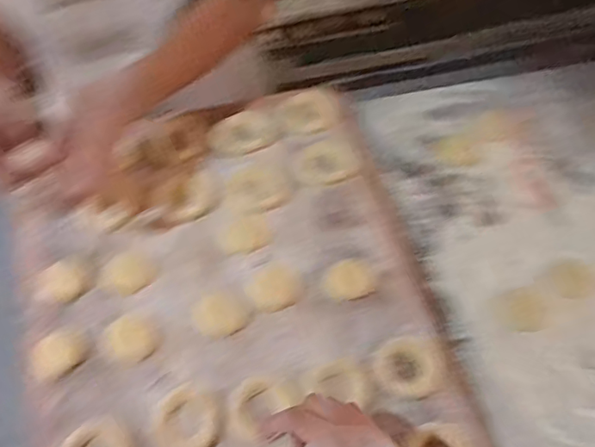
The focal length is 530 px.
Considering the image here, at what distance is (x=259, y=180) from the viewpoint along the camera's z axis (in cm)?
65.5

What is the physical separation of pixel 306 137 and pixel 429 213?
0.608ft

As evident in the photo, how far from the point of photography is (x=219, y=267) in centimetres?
60.1

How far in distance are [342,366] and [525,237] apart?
0.297 meters

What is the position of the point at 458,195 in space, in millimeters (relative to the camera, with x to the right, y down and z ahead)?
(207, -32, 720)

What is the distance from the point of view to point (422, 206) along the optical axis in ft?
2.341

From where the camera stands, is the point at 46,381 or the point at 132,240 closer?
the point at 46,381

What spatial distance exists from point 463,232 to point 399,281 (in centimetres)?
12.9

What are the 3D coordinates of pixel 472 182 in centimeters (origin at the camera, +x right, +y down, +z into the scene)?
(22.5, -5.0, 72.5)

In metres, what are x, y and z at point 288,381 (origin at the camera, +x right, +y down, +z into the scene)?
(-0.009, 0.162, 0.527)

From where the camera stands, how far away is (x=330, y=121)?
0.696 metres

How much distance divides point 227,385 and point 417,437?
0.195 metres

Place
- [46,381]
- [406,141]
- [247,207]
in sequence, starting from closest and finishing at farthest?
[46,381], [247,207], [406,141]

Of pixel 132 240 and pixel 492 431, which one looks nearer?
pixel 492 431

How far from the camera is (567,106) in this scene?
2.546 feet

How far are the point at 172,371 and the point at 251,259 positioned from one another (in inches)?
6.03

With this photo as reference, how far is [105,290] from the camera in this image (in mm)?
575

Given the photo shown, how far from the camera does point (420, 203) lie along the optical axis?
715 mm

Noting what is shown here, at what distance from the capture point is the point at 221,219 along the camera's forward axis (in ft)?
2.067

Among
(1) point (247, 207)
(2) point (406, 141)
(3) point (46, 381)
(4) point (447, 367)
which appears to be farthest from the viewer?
(2) point (406, 141)

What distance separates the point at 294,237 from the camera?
61.8 centimetres

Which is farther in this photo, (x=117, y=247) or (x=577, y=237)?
(x=577, y=237)

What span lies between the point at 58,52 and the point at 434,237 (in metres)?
0.535
